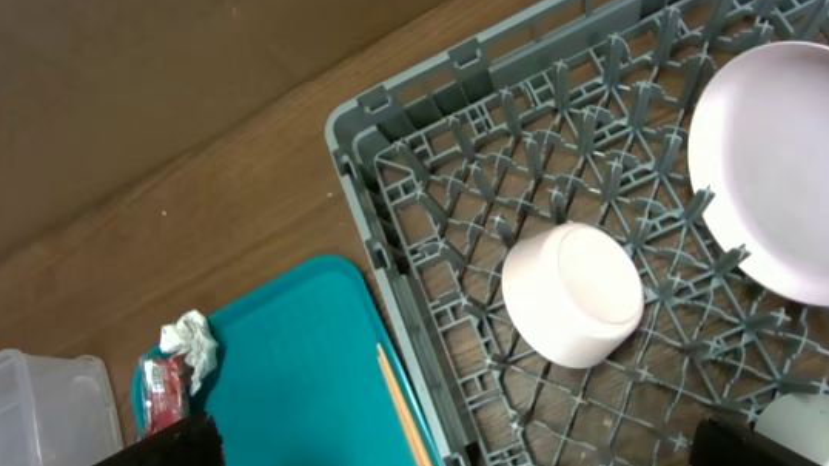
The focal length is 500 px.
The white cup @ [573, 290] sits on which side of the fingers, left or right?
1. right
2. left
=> 1
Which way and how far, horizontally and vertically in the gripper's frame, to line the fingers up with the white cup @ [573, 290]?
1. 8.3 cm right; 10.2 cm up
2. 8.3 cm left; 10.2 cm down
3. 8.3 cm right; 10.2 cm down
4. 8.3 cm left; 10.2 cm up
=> 3
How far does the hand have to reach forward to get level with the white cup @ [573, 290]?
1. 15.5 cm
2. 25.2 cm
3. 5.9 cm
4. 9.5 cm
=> 2
